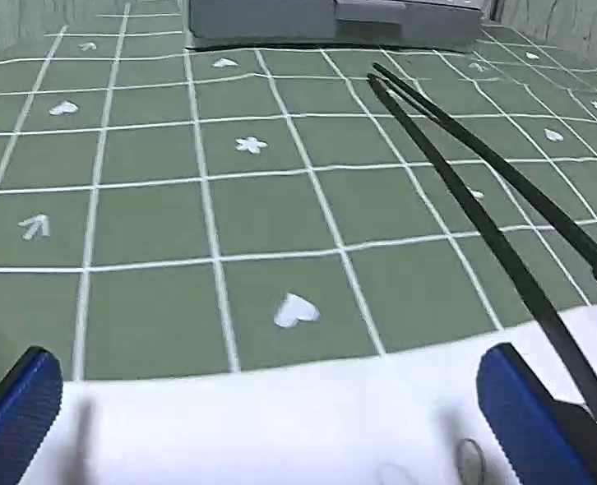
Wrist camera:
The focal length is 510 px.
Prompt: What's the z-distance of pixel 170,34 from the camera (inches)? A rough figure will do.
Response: Approximately 14 in.

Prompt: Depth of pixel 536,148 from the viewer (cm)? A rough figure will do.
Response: Approximately 28 cm.

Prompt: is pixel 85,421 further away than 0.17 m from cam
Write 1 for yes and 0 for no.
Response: 0

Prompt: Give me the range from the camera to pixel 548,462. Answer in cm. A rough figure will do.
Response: Approximately 8 cm.

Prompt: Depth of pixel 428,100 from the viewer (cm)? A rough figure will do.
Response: Approximately 30 cm.

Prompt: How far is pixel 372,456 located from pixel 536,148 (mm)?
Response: Approximately 220 mm.

